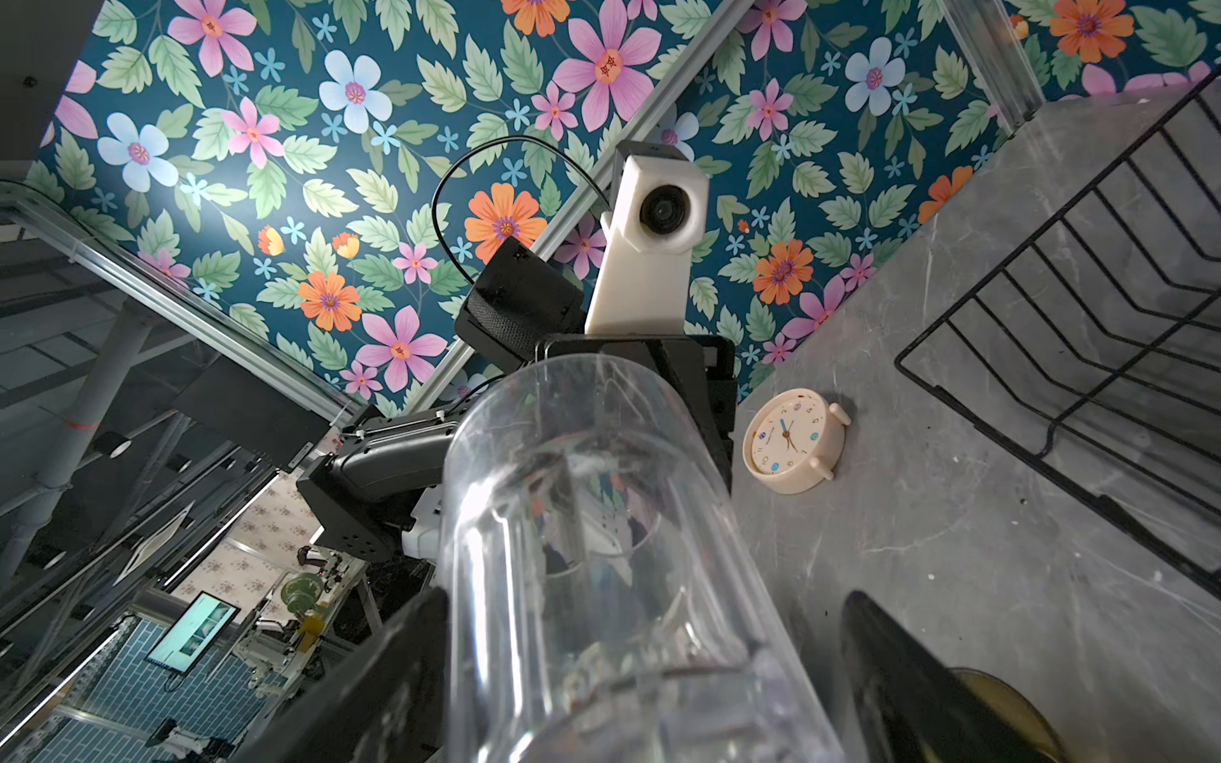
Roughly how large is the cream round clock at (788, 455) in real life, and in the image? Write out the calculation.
True span ≈ 12.9 cm
Opposite edges: (777, 491), (810, 390)
Span in the image = √((810 - 777)² + (491 - 390)²) = 106 px
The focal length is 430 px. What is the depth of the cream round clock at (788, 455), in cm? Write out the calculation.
Depth = focal length × true span / span in the image = 430 × 12.9 / 106 = 52.3 cm
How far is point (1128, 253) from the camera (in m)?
0.39
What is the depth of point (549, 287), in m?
0.27
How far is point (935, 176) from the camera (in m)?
0.67
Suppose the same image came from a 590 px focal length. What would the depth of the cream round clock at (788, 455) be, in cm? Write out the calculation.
Depth = focal length × true span / span in the image = 590 × 12.9 / 106 = 71.8 cm
